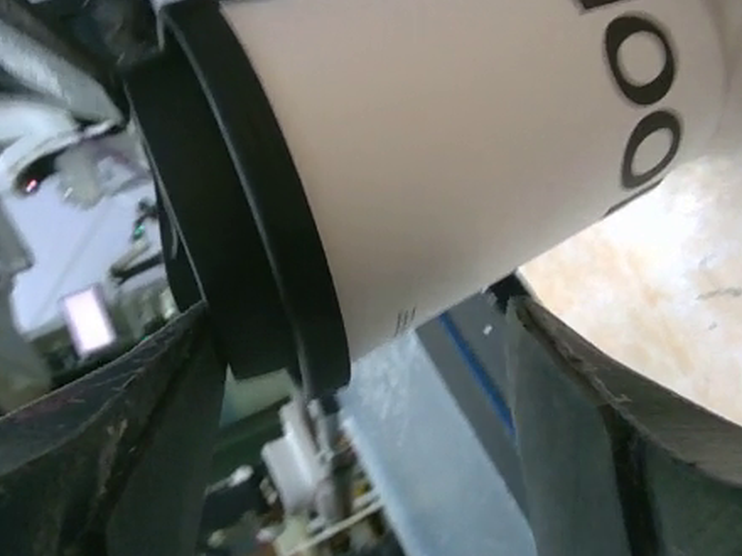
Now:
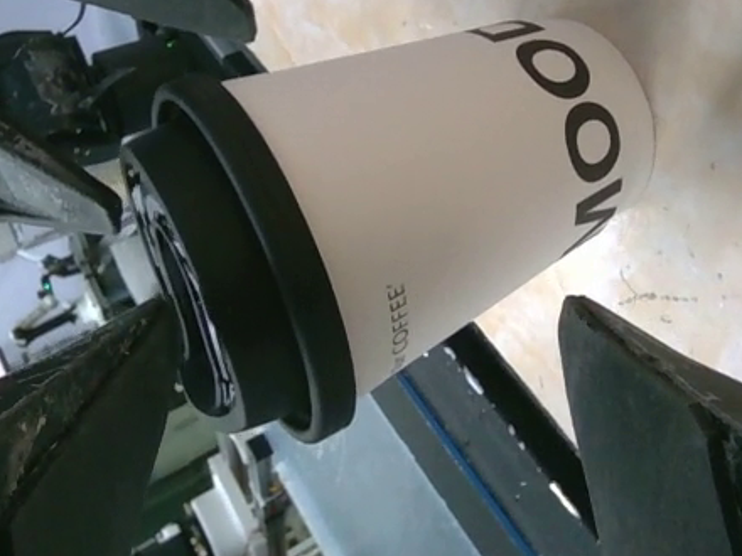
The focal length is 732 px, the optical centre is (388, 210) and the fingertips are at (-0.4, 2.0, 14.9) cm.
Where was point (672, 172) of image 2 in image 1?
out of view
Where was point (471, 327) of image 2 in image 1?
[512, 278]
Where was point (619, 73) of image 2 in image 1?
[691, 11]
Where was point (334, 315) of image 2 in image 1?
[332, 312]
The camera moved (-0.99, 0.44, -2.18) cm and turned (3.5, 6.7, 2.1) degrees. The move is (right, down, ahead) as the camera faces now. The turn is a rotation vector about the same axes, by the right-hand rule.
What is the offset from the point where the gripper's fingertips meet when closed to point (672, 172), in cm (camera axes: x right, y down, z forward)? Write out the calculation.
In image 1: out of view, so can't triangulate
Depth ≈ 19.2 cm
Right of the camera = (x - centre x) · depth / focal length = (672 - 388) · 19.2 / 732 = 7.4 cm
Down from the camera = (y - centre y) · depth / focal length = (172 - 210) · 19.2 / 732 = -1.0 cm
Offset = (right, down, depth) - fingertips = (7.4, -1.0, 19.2) - (-0.4, 2.0, 14.9) = (7.8, -3.0, 4.3) cm
Would the fingertips close on that exact spot? no
